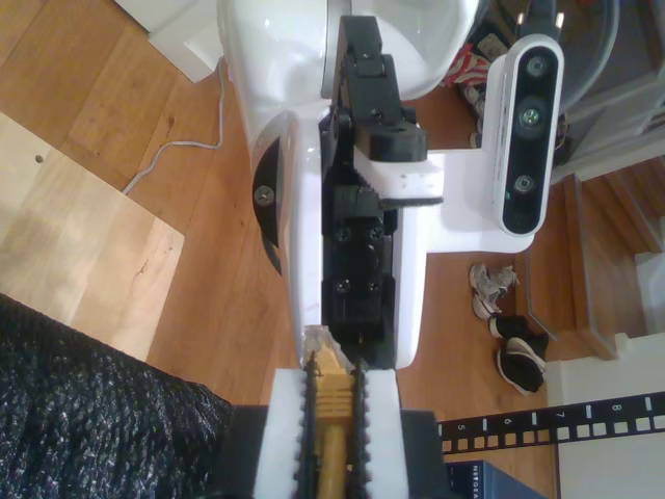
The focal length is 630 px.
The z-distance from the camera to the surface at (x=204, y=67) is 1.90 metres.
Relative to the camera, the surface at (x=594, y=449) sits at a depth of 2.83 metres.
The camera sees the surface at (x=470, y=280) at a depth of 2.83 metres.
